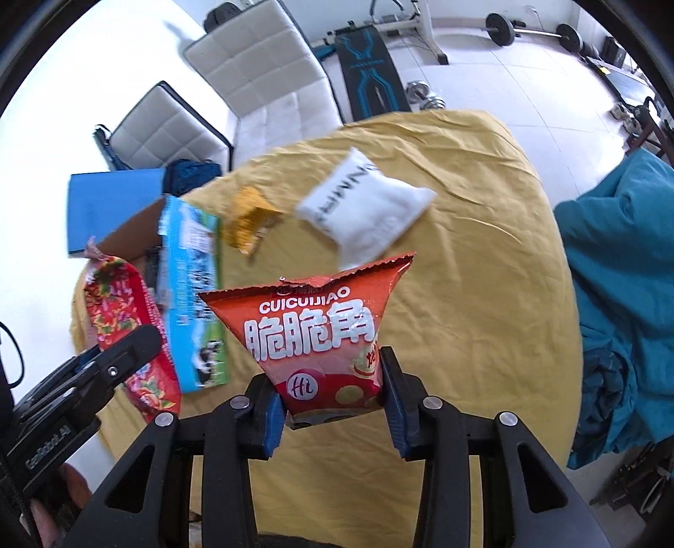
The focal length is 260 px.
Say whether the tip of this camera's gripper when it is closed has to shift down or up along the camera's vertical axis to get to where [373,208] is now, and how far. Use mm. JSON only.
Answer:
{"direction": "up", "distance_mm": 113}

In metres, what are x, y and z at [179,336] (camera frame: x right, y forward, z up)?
(-0.186, 0.267, -0.060)

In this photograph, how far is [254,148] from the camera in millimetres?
770

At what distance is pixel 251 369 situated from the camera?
1.035 feet

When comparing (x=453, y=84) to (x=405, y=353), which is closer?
(x=405, y=353)

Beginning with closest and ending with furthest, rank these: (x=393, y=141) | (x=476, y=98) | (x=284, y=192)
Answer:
(x=393, y=141) → (x=284, y=192) → (x=476, y=98)

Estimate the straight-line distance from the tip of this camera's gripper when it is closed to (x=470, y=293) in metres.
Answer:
0.17

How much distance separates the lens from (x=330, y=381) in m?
0.09

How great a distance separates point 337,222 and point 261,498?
40.6cm

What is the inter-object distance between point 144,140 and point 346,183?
0.94 m

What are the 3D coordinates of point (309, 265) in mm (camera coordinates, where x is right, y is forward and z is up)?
(-29, 303, 23)

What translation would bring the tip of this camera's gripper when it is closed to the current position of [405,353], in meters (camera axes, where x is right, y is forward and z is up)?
(0.069, 0.116, -0.030)

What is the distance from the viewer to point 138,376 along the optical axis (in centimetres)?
11.6

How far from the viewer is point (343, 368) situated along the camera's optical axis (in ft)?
0.28

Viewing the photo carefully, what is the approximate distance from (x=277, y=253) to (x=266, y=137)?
657 mm

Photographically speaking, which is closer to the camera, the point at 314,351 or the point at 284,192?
the point at 314,351

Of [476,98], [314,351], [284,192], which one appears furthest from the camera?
[476,98]

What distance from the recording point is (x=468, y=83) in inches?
36.59

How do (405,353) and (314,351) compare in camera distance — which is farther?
(405,353)

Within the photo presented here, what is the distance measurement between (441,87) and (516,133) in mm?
469

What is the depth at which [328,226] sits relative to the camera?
0.850 feet

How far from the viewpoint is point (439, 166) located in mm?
264

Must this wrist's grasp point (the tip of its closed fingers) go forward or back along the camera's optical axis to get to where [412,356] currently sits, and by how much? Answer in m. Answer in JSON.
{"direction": "forward", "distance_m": 0.114}

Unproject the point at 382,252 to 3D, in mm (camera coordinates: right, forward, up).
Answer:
(51, 269, 35)

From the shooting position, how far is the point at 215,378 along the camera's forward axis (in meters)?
0.31

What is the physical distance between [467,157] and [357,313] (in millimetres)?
272

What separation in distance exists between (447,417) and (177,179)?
102.8 cm
